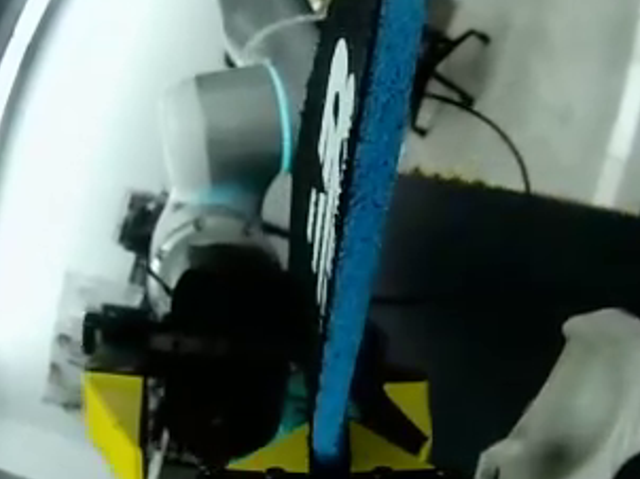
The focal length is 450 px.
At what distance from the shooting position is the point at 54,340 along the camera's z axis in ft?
9.558

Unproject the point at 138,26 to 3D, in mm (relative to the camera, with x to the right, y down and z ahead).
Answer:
(-1243, -1462, 2642)

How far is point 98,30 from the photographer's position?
257.6 cm

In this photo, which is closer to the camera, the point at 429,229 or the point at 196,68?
the point at 429,229

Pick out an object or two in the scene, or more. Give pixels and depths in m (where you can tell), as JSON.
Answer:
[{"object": "shoe", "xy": [575, 444], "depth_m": 0.287}, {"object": "insole", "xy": [344, 160]}]

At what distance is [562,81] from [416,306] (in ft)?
4.473

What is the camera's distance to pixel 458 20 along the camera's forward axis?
2382 millimetres

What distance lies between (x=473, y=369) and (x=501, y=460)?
0.771 ft

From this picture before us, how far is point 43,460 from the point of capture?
2.719 m

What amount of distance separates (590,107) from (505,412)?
1.347 m

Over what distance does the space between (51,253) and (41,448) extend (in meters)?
1.618

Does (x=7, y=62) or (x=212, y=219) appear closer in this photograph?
(x=212, y=219)

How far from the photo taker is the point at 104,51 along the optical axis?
8.596 ft

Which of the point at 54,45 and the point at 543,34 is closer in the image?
the point at 543,34

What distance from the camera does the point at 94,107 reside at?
2675mm

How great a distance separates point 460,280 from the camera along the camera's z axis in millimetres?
566

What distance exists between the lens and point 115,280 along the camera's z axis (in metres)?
2.866

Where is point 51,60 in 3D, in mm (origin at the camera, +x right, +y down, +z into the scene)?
(-1866, -1257, 2534)
